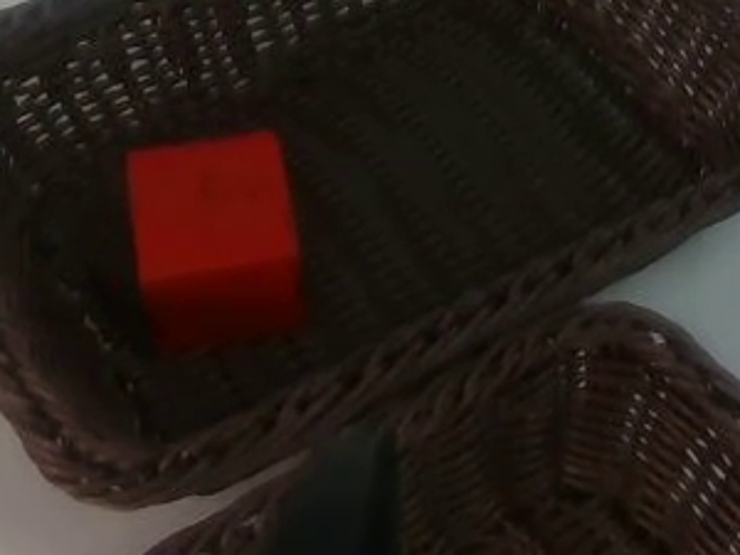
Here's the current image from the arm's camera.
Check whether the width of the red cube @ (x=210, y=201) is under 8 centimetres.
Yes.
How far away does the red cube @ (x=210, y=201) sit from the point where this was shot (centimetres)? A rough figure will do. Say it as you would aloud.
Forty-eight centimetres.
